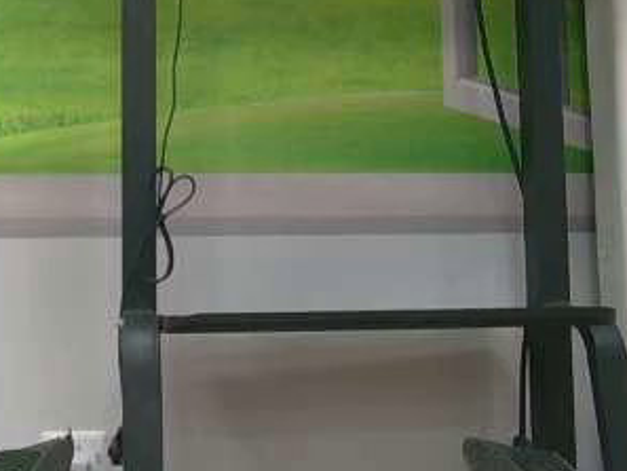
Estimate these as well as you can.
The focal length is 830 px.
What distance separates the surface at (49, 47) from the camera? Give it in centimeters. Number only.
108.1

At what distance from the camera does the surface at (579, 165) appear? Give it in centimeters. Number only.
120.3

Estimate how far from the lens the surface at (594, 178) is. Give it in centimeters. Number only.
119.9

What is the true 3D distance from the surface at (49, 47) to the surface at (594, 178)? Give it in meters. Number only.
0.771

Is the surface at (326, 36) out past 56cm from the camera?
Yep

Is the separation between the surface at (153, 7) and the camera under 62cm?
Nope

